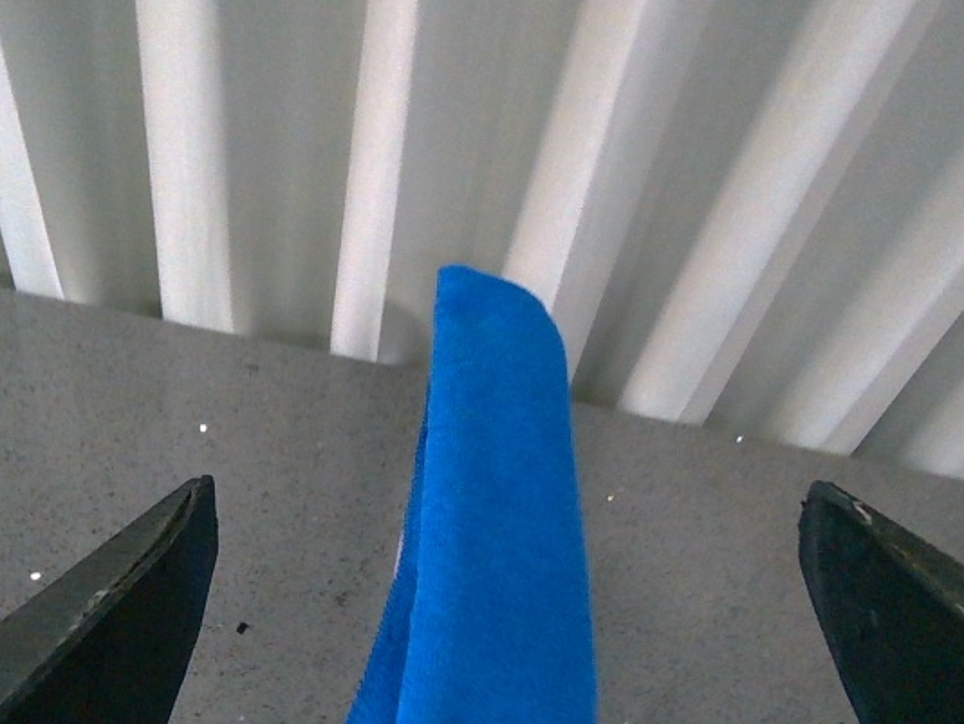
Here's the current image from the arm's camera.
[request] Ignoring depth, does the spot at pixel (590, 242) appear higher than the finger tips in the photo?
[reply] Yes.
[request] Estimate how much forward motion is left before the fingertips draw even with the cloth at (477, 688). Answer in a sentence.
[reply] The axial distance from the jaws to the cloth at (477, 688) is 10.2 centimeters.
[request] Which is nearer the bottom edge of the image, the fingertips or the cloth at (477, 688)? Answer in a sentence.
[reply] The cloth at (477, 688) is nearer the bottom of the image than the fingertips.
